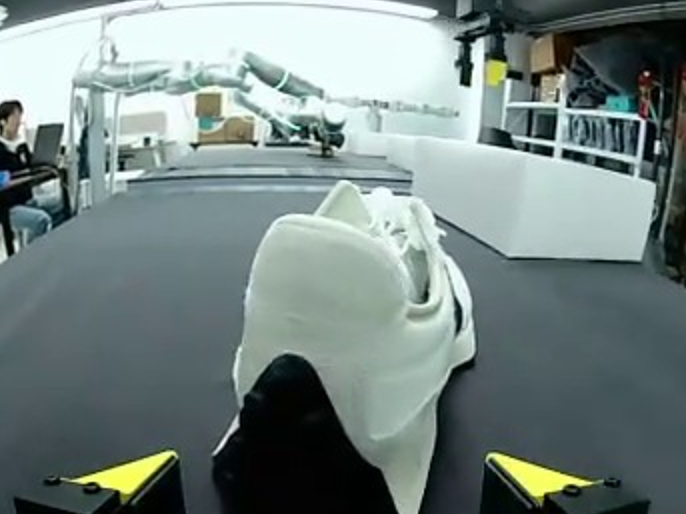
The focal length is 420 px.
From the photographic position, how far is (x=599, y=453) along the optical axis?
0.605 feet

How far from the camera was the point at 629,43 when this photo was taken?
2.572 metres

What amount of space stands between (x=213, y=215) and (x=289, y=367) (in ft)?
1.972

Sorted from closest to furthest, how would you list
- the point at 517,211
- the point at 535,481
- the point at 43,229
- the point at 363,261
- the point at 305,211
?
1. the point at 535,481
2. the point at 363,261
3. the point at 517,211
4. the point at 305,211
5. the point at 43,229

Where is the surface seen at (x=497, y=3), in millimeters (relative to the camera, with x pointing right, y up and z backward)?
(232, 395, -528)

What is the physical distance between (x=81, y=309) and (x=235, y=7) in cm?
496.7

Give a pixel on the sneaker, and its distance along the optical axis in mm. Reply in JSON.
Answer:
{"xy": [351, 327], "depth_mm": 124}

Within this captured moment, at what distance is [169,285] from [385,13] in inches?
200.54

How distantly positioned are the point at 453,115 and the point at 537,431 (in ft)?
14.420

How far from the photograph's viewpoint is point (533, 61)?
439.7 cm

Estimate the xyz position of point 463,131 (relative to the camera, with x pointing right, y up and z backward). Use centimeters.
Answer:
(141.0, 151.5, -469.7)

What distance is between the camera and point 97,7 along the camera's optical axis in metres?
3.698

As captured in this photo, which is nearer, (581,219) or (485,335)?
(485,335)

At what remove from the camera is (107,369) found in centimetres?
23.5

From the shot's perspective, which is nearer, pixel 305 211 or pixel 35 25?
pixel 305 211

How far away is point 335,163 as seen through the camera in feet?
5.707

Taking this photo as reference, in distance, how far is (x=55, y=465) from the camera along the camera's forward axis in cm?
15.1

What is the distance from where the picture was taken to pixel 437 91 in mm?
4715
